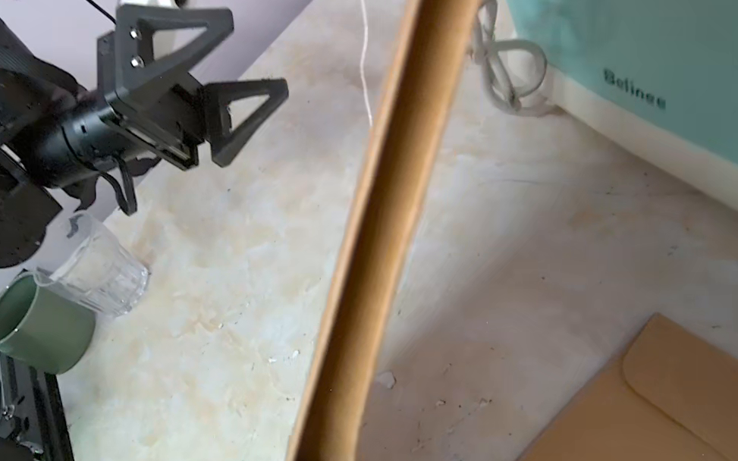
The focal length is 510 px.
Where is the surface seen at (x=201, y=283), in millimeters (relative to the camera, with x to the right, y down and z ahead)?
(-172, 49, 497)

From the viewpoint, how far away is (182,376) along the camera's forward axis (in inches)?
17.50

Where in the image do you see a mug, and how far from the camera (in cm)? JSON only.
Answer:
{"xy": [40, 330], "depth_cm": 47.0}

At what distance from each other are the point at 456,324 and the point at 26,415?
44.6 centimetres

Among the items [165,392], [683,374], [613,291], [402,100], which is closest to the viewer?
[402,100]

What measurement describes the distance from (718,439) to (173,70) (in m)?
0.348

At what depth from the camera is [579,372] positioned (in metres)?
0.327

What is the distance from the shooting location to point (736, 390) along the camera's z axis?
0.296m

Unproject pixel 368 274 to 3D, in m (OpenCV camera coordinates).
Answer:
(-0.001, 0.007, 0.088)

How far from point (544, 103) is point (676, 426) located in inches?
9.11

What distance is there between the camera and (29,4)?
1.763 ft

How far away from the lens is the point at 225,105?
14.67 inches

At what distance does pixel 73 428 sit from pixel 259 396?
221mm

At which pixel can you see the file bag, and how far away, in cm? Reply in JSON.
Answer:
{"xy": [395, 167], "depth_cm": 8.8}

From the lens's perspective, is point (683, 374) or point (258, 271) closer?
point (683, 374)

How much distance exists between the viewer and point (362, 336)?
8.8 cm

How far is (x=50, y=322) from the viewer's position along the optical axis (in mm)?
477

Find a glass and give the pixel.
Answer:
[102, 271]

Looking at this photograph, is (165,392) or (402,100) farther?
(165,392)

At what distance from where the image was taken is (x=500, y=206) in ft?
1.337
